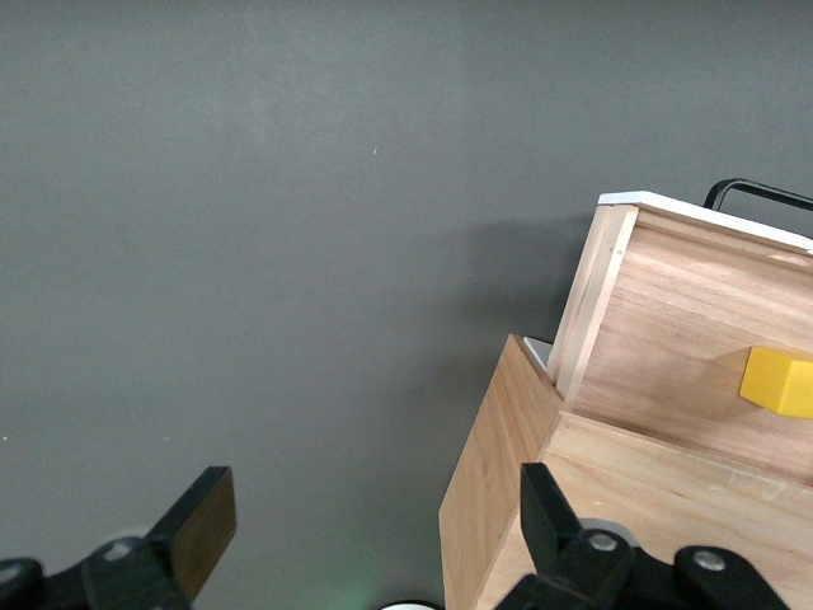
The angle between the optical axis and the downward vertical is 14°.
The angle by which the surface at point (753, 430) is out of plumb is 83°.
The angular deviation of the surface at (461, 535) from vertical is 0°.
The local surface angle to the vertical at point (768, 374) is 1°.
